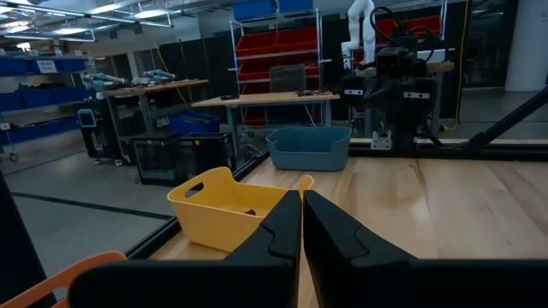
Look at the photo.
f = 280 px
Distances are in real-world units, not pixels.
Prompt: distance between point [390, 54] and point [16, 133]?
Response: 5.24 m

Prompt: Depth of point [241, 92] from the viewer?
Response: 3.88 m

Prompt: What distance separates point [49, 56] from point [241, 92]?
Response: 3.06 m

